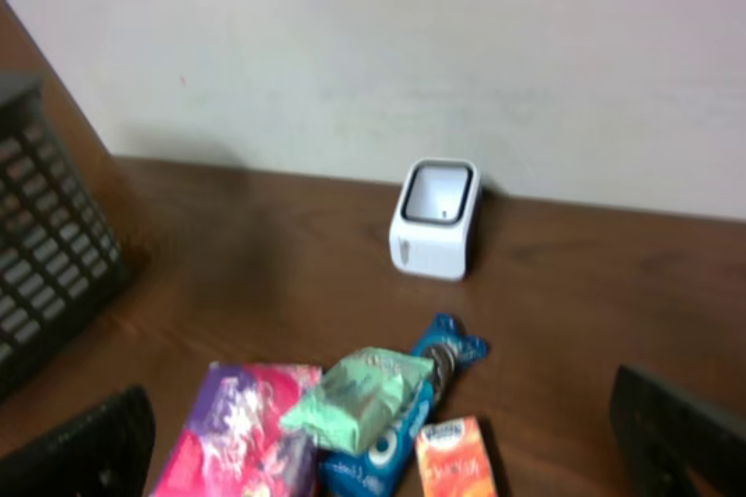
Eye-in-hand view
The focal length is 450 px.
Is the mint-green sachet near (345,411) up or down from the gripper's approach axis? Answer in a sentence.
To aim directly at the mint-green sachet near (345,411), the end effector must shift, in its own frame, down.
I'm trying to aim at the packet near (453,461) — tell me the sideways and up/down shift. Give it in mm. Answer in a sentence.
The horizontal and vertical correction to target the packet near (453,461) is 62 mm to the right and 216 mm down.
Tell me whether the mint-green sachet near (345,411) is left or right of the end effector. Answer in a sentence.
Aligning the TCP with the mint-green sachet near (345,411) requires a shift to the left.
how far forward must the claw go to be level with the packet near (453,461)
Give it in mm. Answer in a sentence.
Projected onto the approach axis, the distance from the fingertips to the packet near (453,461) comes to 173 mm.
